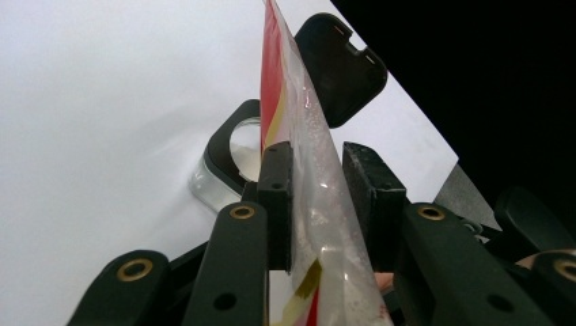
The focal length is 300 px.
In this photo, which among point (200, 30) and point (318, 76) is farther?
point (200, 30)

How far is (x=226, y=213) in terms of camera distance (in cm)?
7.5

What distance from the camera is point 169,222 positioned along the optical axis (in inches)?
10.05

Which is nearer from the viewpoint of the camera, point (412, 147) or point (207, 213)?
point (207, 213)

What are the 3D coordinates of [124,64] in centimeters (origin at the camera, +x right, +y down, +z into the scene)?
(-16.0, -9.6, 28.6)

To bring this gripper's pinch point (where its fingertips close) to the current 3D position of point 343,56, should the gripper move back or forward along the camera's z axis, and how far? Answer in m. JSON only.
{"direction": "forward", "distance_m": 0.097}

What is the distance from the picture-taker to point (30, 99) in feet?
0.784

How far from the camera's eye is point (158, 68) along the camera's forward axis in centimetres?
30.1

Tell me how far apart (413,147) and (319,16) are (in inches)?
11.93

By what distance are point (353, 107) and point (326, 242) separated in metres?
0.171

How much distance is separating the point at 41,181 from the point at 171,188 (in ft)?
0.309

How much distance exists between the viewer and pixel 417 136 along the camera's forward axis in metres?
0.455

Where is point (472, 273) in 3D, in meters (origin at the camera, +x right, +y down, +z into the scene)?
(0.035, 0.021, 0.055)

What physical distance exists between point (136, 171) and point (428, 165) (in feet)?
1.286

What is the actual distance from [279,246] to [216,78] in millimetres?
283

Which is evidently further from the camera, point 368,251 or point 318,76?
point 318,76

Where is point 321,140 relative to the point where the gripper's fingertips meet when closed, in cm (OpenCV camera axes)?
(0.1, -0.9, -1.7)

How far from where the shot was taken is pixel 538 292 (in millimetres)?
61

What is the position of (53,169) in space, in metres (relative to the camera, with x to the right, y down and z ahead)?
(-0.185, 0.005, 0.230)

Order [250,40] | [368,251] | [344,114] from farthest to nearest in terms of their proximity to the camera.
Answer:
1. [250,40]
2. [344,114]
3. [368,251]

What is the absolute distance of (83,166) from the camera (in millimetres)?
240

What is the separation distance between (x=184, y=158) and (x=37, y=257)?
129 mm

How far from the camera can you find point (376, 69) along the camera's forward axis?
0.207 m

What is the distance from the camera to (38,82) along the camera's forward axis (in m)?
0.246

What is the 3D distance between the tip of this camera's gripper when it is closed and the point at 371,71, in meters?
0.127

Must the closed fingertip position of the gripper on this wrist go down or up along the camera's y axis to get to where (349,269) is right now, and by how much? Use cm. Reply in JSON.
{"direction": "down", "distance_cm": 2.3}

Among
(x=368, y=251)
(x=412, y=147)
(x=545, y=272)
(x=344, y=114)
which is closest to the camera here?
(x=545, y=272)
